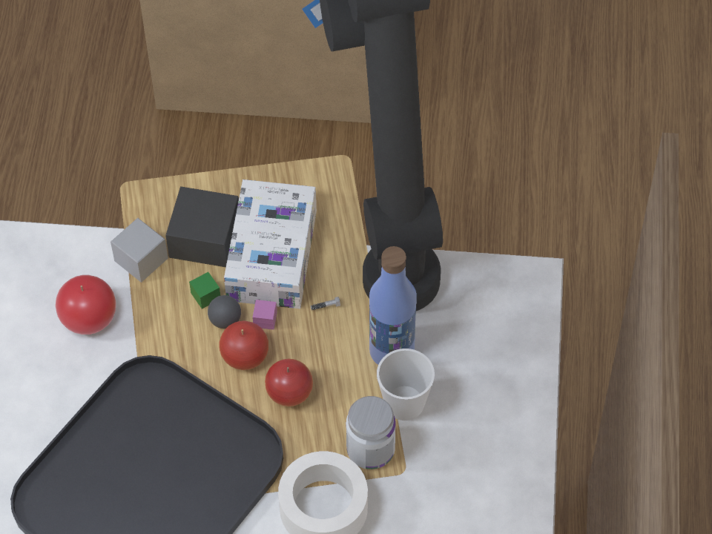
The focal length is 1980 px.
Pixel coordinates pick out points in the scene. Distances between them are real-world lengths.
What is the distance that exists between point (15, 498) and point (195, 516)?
23.1 centimetres

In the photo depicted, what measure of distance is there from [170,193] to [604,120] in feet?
3.914

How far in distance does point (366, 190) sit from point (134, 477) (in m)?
1.202

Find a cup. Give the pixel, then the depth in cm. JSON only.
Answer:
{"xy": [406, 382], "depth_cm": 260.2}

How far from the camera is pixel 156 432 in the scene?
8.450 ft

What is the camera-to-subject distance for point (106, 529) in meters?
2.502

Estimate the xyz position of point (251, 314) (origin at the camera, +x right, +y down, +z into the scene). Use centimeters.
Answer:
(-14.2, 6.4, 267.3)

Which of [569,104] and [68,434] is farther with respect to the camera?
[569,104]

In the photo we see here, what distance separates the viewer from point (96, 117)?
372.0 centimetres

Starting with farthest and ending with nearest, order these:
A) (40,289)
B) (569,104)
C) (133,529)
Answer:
1. (569,104)
2. (40,289)
3. (133,529)

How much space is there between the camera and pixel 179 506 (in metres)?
2.519

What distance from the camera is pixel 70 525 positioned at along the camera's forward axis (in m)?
2.506

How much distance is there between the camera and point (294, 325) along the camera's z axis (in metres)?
2.663

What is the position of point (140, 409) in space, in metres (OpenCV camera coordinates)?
(-0.282, 0.187, 2.593)

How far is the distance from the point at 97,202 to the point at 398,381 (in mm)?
1178

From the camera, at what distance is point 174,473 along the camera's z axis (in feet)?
8.345

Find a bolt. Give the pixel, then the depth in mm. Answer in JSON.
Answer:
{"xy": [326, 304], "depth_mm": 2669}

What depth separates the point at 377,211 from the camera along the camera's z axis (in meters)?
2.539

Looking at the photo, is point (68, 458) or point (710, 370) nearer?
point (68, 458)
